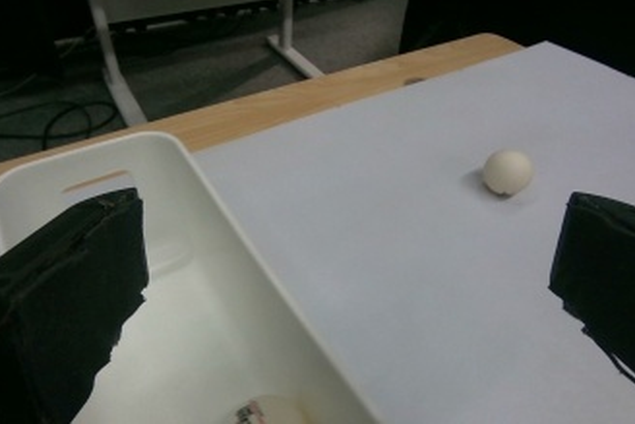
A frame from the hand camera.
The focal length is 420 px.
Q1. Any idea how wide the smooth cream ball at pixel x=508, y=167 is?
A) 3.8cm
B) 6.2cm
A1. A) 3.8cm

